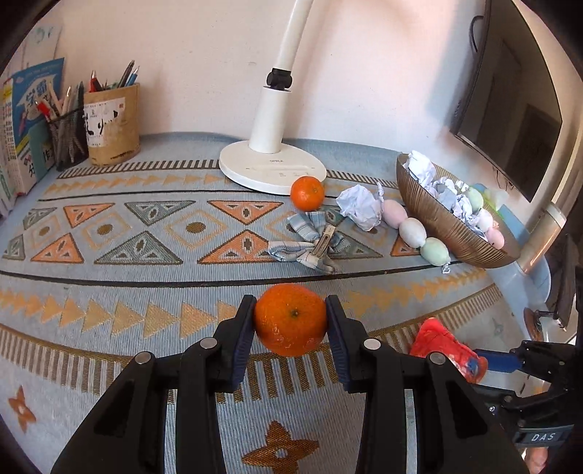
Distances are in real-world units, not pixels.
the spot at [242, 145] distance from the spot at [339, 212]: 18.5 centimetres
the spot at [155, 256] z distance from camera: 16.6 centimetres
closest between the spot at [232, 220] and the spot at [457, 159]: The spot at [232, 220]
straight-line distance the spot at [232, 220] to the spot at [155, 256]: 8.4 centimetres
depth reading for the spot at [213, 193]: 24.6 centimetres
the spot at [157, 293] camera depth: 14.3 centimetres
